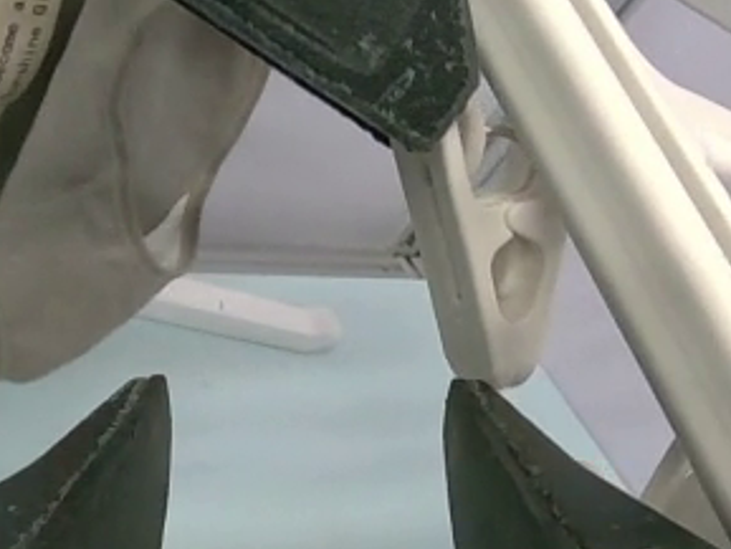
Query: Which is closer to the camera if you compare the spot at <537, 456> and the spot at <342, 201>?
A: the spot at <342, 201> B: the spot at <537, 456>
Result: B
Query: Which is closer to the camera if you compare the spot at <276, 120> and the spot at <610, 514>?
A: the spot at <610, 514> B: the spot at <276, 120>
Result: A
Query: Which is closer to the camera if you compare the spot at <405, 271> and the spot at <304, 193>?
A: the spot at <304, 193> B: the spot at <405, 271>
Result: A
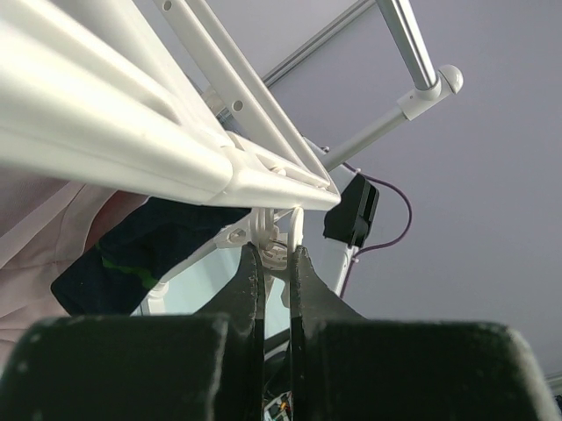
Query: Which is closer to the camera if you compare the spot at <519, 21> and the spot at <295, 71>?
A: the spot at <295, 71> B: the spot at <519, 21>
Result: B
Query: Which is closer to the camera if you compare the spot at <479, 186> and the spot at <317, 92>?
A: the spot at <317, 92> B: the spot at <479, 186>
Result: B
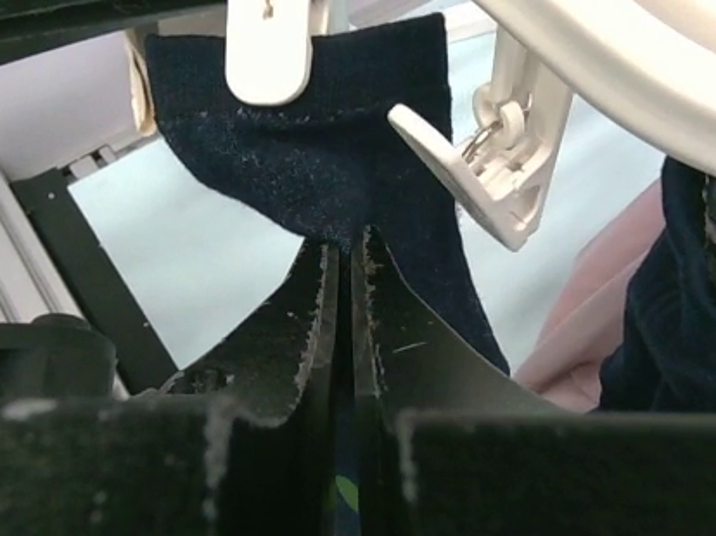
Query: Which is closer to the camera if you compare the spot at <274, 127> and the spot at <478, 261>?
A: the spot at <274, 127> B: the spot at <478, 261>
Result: A
